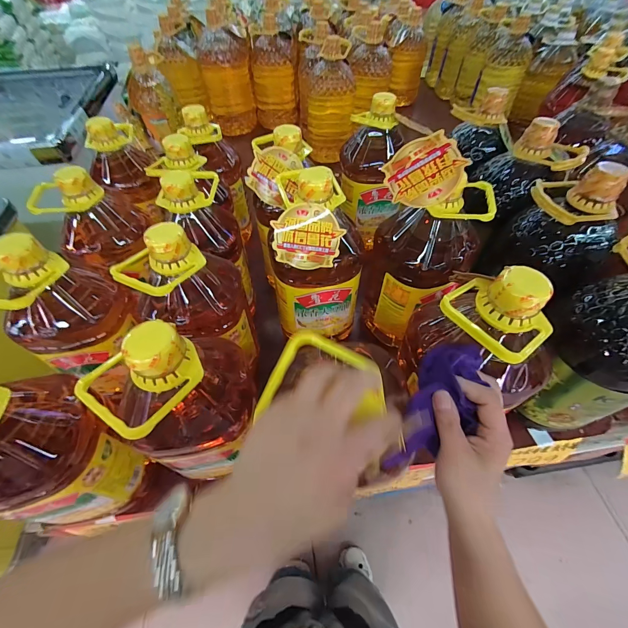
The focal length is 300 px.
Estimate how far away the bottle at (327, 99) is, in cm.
103.0
